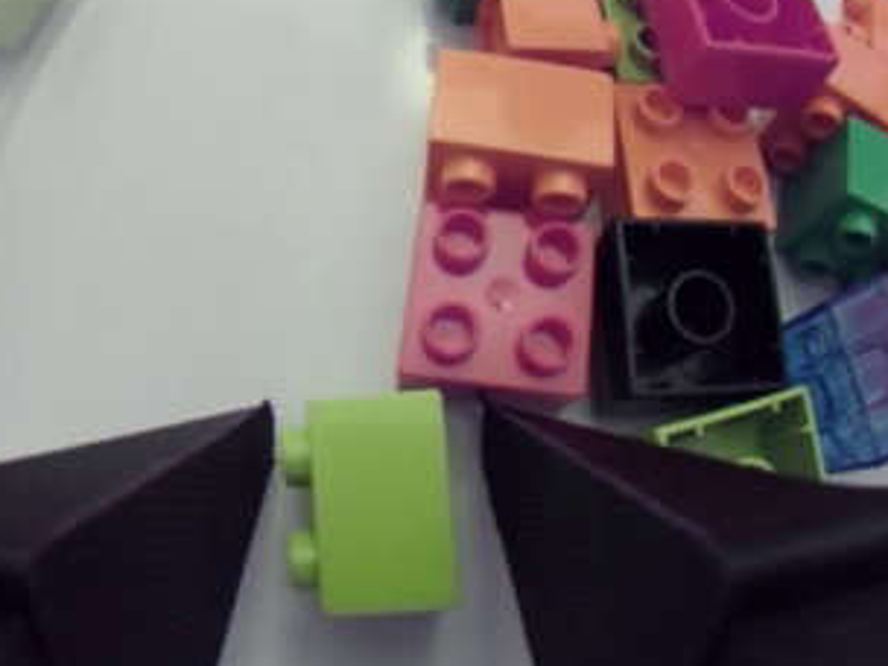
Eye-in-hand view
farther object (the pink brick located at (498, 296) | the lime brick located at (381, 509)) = The pink brick
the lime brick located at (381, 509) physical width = 20 millimetres
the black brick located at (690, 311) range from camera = 109 millimetres
